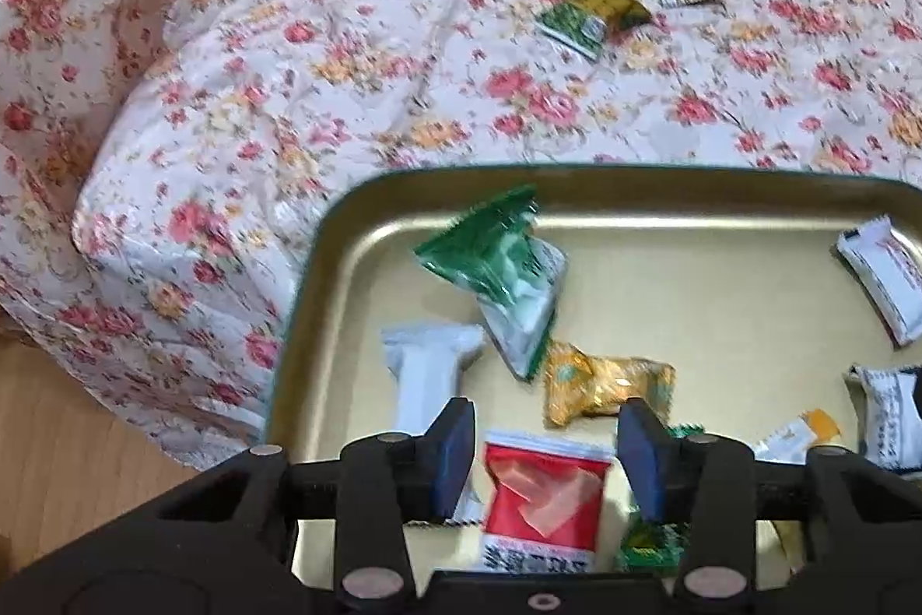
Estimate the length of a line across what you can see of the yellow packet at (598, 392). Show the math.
True size: about 5.3 cm
Endpoints: (540, 382), (671, 406)
Size in the image = sqrt((671 - 540)^2 + (406 - 382)^2) = 133 px
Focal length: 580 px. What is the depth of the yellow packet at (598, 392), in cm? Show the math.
Distance from the camera = focal length * true size / size in the image = 580 * 5.3 / 133 = 23.1 cm
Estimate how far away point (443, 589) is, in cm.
6.0
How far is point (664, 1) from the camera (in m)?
0.367
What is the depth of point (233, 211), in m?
0.275
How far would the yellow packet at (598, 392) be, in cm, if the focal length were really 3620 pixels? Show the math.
Distance from the camera = focal length * true size / size in the image = 3620 * 5.3 / 133 = 144.3 cm
